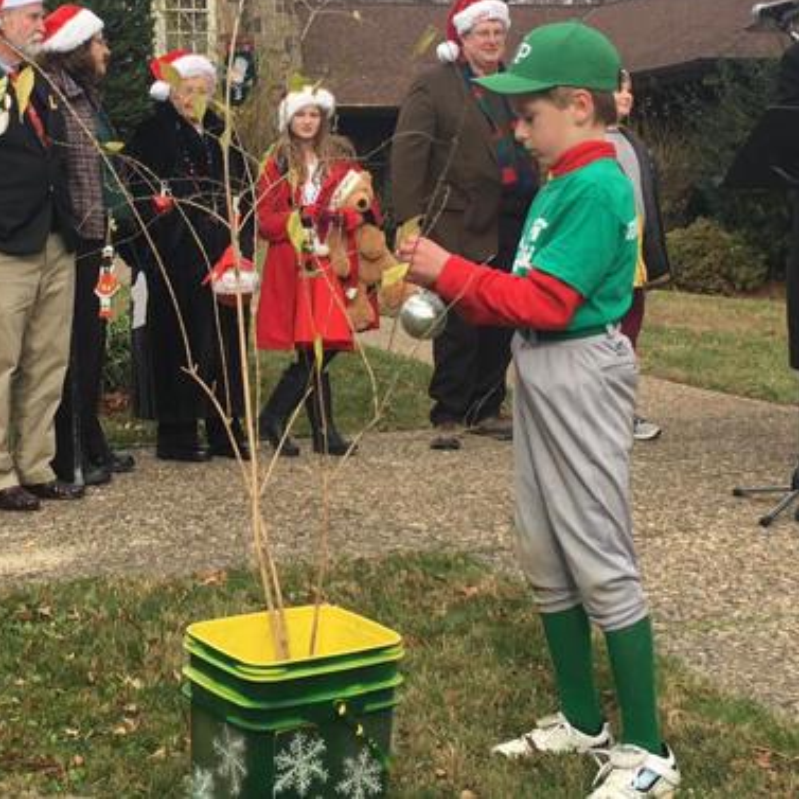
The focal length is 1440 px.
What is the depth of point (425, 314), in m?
3.42
